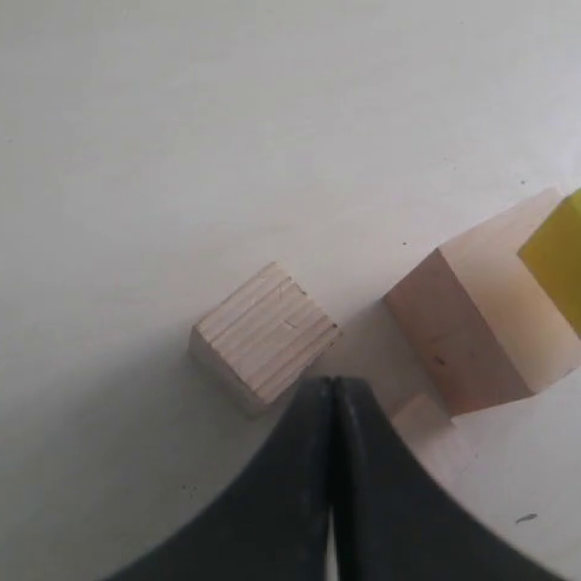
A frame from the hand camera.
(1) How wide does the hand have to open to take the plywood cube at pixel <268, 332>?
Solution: 5.3 centimetres
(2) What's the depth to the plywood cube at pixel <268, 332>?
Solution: 26.8 centimetres
